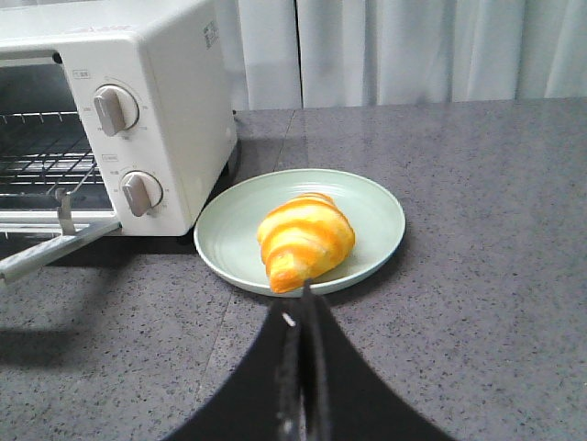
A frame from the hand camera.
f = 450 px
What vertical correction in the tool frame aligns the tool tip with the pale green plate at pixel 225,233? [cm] 10.8 cm down.
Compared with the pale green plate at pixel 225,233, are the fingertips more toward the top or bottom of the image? Bottom.
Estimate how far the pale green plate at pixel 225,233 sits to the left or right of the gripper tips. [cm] 7.0 cm left.
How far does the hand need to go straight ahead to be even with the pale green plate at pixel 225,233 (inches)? 12.2 in.
